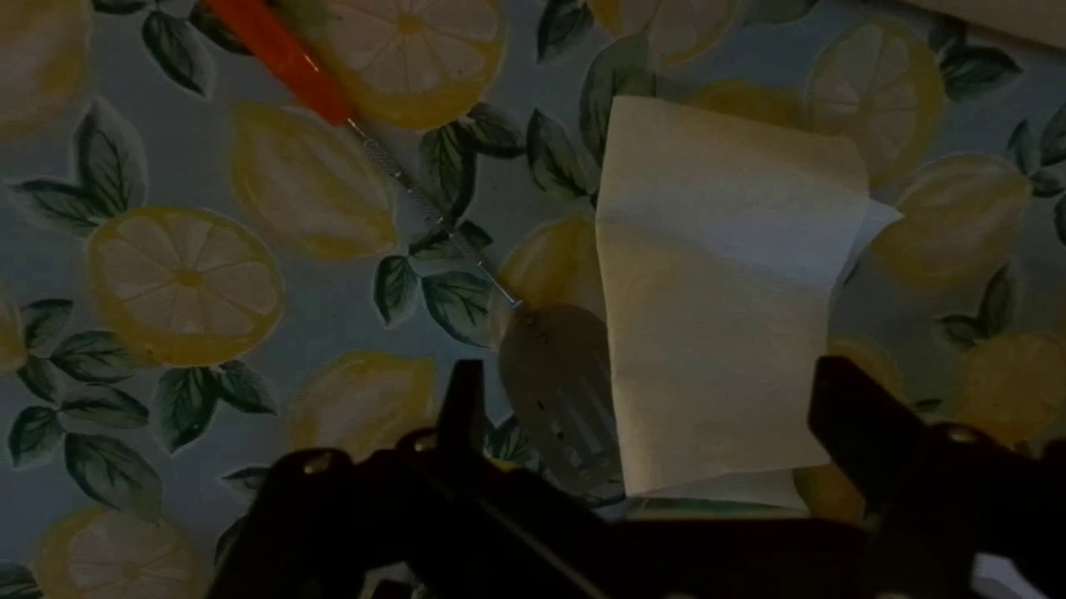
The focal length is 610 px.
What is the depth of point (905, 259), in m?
0.327
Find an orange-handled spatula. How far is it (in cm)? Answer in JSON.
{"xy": [549, 366], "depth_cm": 31.0}
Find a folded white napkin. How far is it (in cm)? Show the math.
Position in the image: (724, 316)
Opposite edges: (604, 291), (827, 322)
Size in the image = sqrt((827 - 604)^2 + (322 - 291)^2) = 225 px
Actual size: about 11.8 cm
Distance from the camera = focal length * actual size / size in the image = 610 * 11.8 / 225 = 32.0 cm
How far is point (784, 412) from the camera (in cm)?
31.8
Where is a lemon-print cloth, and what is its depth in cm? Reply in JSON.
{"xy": [51, 258], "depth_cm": 27.0}
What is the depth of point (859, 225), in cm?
29.8
